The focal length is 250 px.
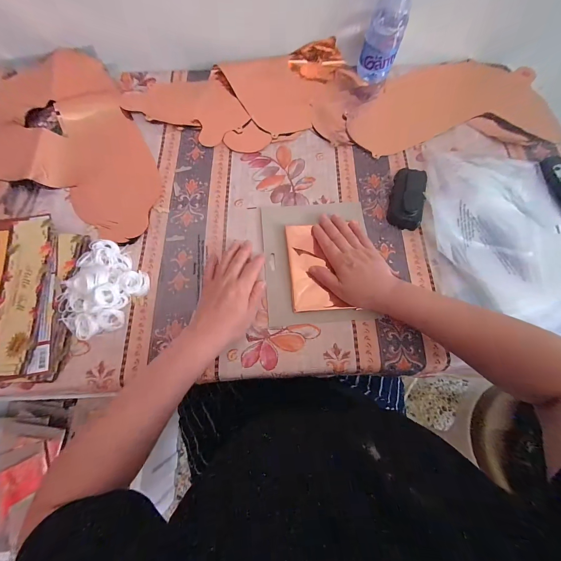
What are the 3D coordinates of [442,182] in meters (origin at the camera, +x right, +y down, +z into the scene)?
(0.272, -0.165, 0.428)

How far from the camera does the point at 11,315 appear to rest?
1.055 feet

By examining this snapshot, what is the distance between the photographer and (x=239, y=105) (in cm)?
47.5

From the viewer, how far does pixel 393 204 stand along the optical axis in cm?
41.7

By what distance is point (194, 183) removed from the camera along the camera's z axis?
1.412 feet

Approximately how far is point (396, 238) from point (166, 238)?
0.359 metres

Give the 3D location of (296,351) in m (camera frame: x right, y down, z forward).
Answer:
(0.022, 0.097, 0.347)

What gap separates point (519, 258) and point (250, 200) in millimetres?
422

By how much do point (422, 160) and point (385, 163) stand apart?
0.064 metres

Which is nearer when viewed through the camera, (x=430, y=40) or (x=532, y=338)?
(x=532, y=338)

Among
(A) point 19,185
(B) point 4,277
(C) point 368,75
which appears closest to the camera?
(B) point 4,277

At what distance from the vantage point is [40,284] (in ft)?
1.103

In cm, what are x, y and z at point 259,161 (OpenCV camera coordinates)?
(-3.7, -21.0, 44.8)

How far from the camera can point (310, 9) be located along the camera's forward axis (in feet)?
1.955

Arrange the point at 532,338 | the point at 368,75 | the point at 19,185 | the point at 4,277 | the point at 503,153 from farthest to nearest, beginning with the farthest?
the point at 368,75
the point at 503,153
the point at 19,185
the point at 4,277
the point at 532,338

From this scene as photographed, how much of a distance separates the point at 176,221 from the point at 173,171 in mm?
100

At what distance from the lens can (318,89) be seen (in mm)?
499

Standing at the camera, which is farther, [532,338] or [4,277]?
[4,277]

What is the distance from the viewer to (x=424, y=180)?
0.415m

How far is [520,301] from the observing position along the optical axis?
1.148ft

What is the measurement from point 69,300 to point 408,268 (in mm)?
481

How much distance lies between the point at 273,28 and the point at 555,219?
2.365ft

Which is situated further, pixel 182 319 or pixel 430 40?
pixel 430 40
